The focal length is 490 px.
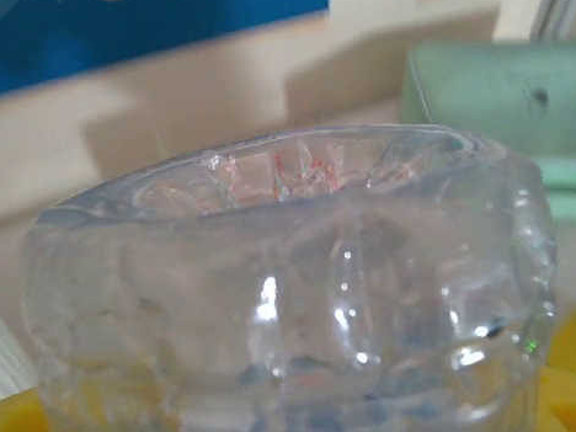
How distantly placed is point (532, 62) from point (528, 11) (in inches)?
9.29

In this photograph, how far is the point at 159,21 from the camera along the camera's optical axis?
47.5cm

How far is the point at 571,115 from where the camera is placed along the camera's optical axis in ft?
1.59

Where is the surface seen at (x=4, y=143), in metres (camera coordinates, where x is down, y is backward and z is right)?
(-0.072, -0.490, -0.281)

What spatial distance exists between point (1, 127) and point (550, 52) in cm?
60.4

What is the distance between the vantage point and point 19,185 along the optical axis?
53.0 cm

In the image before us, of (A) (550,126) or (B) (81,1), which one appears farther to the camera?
(A) (550,126)

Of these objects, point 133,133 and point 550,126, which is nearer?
point 550,126

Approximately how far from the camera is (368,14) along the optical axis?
1.907ft

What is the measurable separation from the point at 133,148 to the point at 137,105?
0.186ft

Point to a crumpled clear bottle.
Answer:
(289,297)

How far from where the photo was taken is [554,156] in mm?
438

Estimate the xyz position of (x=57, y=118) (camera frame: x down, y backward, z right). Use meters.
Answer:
(-0.099, -0.498, -0.233)

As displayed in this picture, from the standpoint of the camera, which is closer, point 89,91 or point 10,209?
point 89,91

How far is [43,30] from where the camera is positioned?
43.5cm

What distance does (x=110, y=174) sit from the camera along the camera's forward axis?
0.57m

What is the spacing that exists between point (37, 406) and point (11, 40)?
17.65 inches

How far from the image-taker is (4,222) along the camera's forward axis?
551 millimetres
